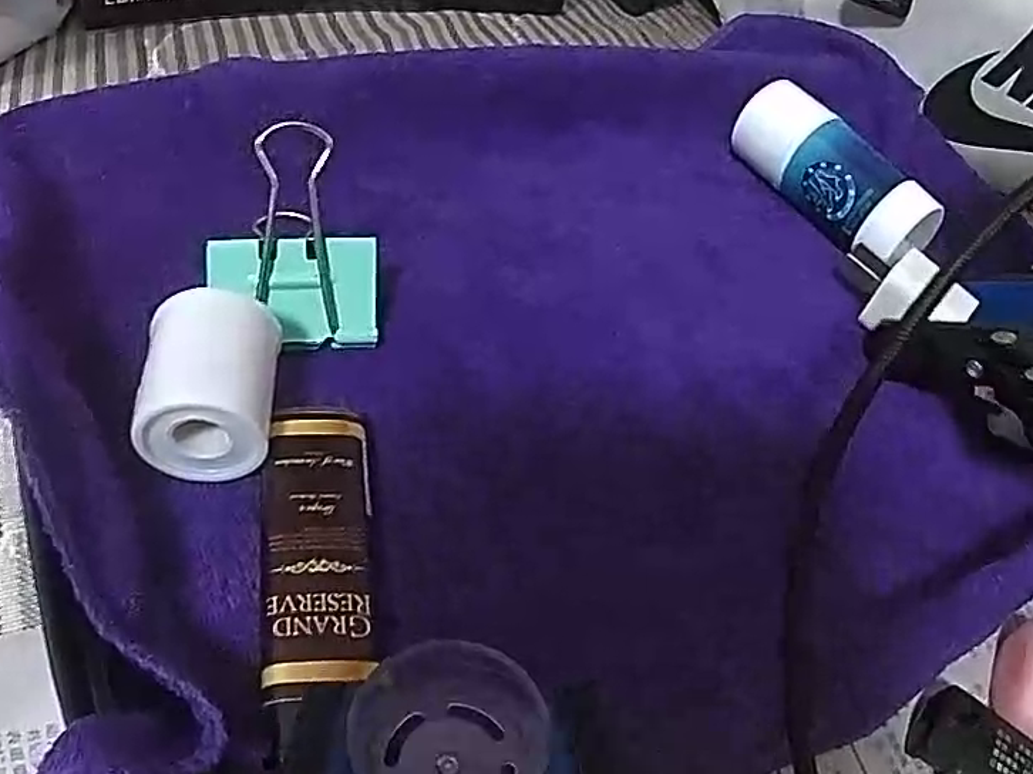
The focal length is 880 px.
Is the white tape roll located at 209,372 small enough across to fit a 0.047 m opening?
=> yes
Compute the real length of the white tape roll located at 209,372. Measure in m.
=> 0.041
